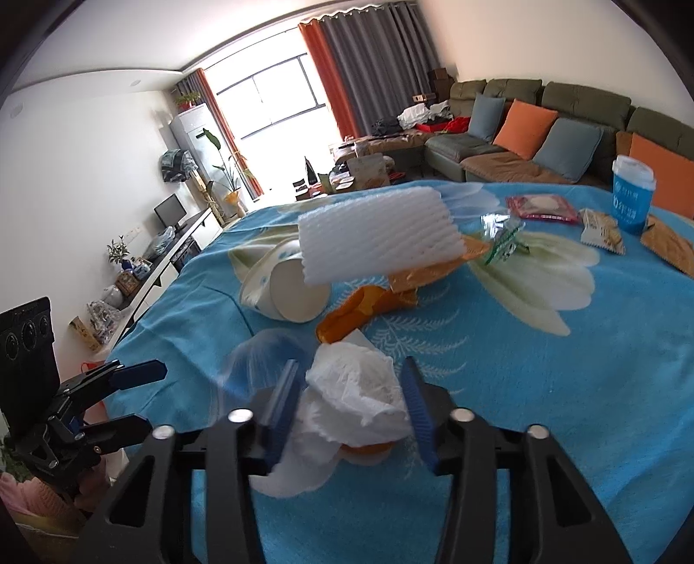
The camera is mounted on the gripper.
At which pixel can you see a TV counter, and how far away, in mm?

(174, 247), 1889 millimetres

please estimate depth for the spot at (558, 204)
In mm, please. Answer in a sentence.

The spot at (558, 204) lies at roughly 210 millimetres from the camera.

